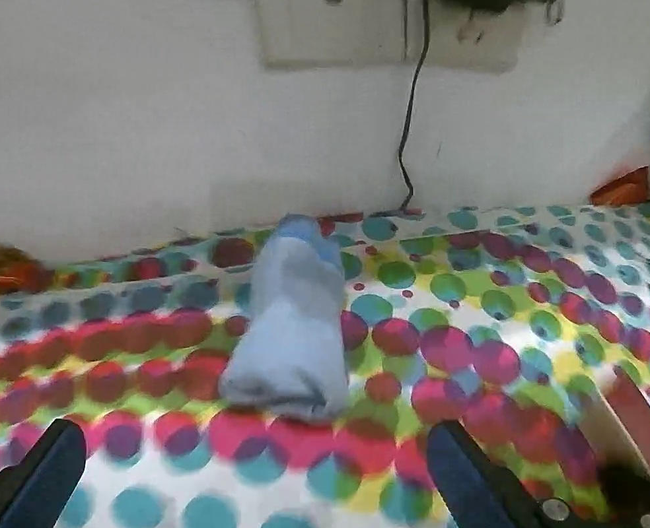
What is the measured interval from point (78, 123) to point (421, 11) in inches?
8.40

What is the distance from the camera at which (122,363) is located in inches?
7.83

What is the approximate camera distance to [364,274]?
252mm

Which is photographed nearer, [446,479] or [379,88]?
[446,479]

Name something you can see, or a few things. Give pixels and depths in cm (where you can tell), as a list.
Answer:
- rolled light-blue sock (291, 333): 16.0 cm
- red box (641, 432)

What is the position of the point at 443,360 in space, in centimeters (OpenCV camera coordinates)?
(6.4, 4.9, 20.7)

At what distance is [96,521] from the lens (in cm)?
13.3

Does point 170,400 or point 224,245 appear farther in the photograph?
point 224,245

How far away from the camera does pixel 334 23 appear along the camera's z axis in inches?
7.83

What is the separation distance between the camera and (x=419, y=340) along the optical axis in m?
0.22

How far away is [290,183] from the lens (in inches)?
10.61

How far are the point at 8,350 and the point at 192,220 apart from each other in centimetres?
15.7

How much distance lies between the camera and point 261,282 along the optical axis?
0.581ft

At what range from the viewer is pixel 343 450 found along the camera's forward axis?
170mm

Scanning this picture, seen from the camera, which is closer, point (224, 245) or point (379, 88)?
point (379, 88)

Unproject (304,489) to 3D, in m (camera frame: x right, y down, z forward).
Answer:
(-0.006, 0.096, 0.155)

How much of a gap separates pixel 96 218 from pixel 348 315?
7.25 inches

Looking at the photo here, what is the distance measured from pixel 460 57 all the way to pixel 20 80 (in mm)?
267
